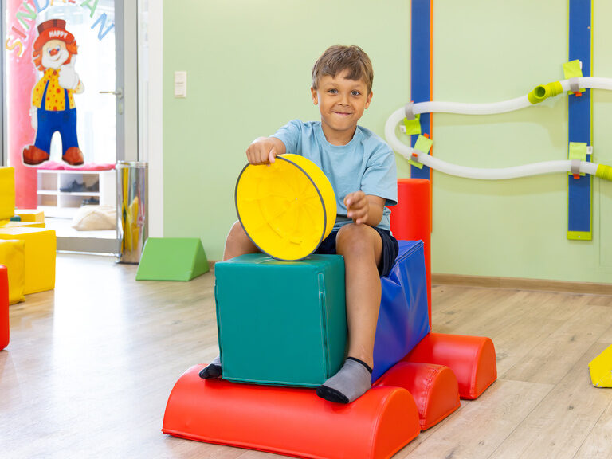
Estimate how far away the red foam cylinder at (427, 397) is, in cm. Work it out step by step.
Edge pixels: (397, 363), (450, 414)
Real span ≈ 16.7 cm
Span in the image = √((450 - 397)² + (414 - 363)²) = 74 px
Focal length ≈ 700 px
Depth = focal length × real span / span in the image = 700 × 16.7 / 74 = 158.0 cm
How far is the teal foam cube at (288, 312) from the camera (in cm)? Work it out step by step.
Edge pixels: (262, 254), (262, 384)
Real span ≈ 27.1 cm
Span in the image = 384 - 254 = 130 px
Depth = focal length × real span / span in the image = 700 × 27.1 / 130 = 145.9 cm
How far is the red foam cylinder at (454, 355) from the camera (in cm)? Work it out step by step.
Edge pixels: (404, 359), (496, 359)
Real span ≈ 23.8 cm
Span in the image = 496 - 404 = 92 px
Depth = focal length × real span / span in the image = 700 × 23.8 / 92 = 181.1 cm
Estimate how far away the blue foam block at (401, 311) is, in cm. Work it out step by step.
Edge pixels: (400, 240), (385, 372)
Real span ≈ 33.0 cm
Span in the image = √((400 - 385)² + (372 - 240)²) = 133 px
Depth = focal length × real span / span in the image = 700 × 33.0 / 133 = 173.7 cm
